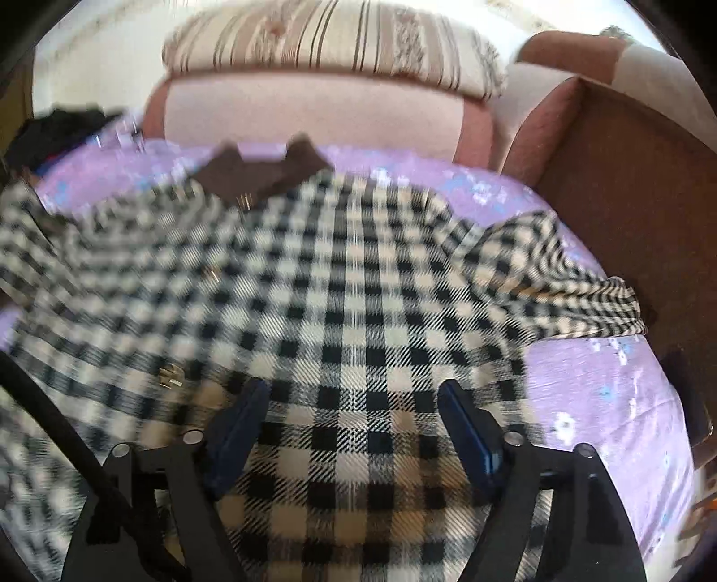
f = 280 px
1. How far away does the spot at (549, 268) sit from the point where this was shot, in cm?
23.5 centimeters
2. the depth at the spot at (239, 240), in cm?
20.0 centimeters
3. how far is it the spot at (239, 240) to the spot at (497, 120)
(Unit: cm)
66.9 centimeters
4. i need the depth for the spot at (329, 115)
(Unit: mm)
449 millimeters
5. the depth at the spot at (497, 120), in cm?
49.1 centimeters
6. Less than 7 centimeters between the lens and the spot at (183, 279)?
no
